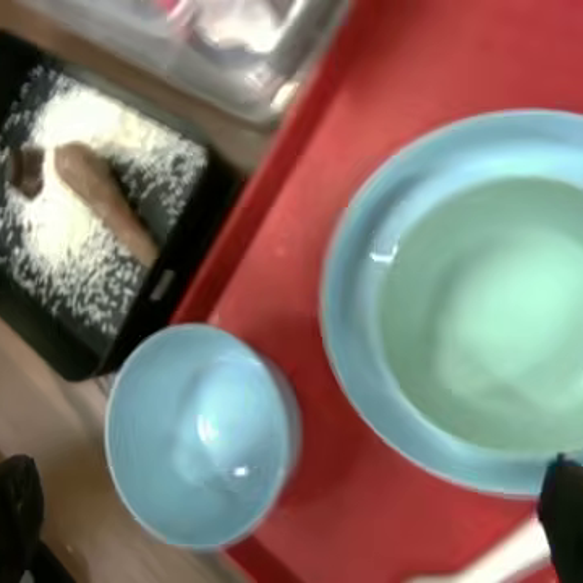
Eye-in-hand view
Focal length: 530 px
Query: Horizontally, is the light-blue plate at pixel <564, 146> on the left of the gripper? Answer yes or no.
Result: no
Query: Move the bowl at pixel <499, 148>, not the camera: which way, horizontally, gets it centred in the image?
Result: left
